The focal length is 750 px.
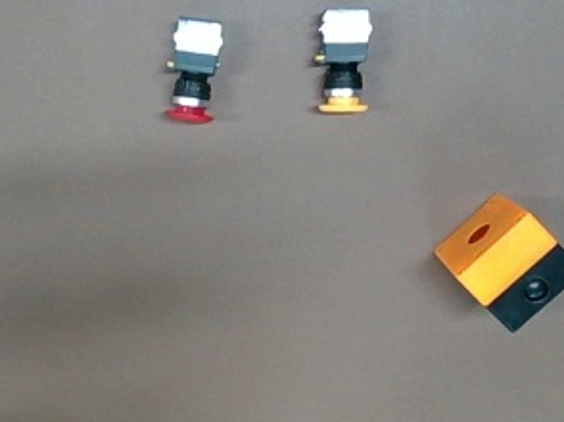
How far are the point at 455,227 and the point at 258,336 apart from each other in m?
0.192

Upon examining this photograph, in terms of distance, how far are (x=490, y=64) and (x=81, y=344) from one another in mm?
415

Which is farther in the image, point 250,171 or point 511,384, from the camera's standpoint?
point 511,384

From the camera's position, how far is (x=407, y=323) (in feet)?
2.136

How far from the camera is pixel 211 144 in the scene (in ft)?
1.994

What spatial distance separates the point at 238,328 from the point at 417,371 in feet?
0.532

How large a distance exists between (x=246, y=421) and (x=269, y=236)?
17.3 centimetres

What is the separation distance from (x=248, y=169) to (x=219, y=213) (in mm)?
44

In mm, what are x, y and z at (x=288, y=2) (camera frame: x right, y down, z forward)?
(4, -162, 585)

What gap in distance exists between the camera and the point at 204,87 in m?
0.572

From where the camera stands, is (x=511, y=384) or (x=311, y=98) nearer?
(x=311, y=98)

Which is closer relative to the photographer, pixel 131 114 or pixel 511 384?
pixel 131 114

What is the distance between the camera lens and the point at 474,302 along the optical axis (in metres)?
0.648

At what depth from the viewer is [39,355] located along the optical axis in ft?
2.105

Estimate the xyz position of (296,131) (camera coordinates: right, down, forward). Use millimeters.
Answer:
(11, -64, 608)

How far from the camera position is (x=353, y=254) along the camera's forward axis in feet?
2.082

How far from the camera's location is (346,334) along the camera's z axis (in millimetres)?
651

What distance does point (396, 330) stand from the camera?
652 mm

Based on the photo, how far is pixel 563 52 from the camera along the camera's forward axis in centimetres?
60.4

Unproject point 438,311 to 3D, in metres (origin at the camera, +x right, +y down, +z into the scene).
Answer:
(0.134, 0.087, 0.650)

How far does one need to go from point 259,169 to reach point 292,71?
83mm
